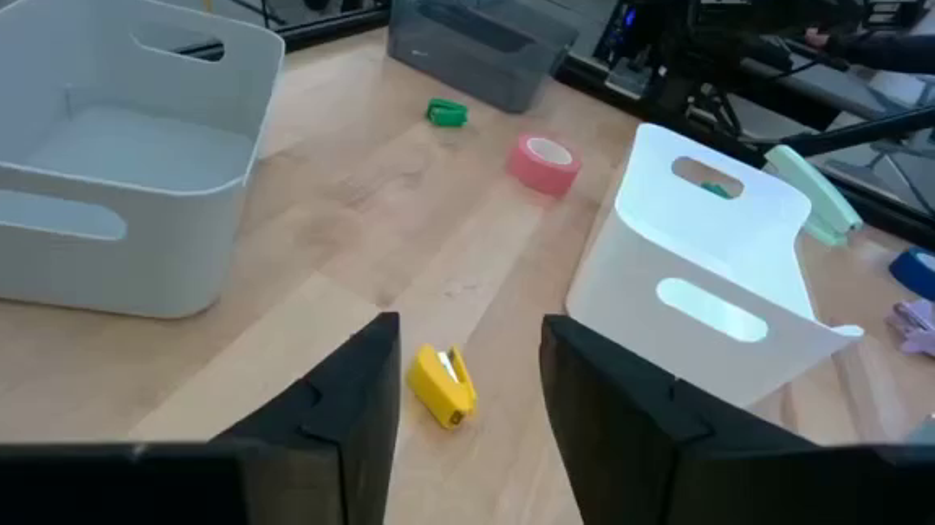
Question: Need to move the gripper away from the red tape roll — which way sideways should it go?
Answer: left

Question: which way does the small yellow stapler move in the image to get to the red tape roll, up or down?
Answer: up

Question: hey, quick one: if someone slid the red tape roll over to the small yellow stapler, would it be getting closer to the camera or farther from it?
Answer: closer

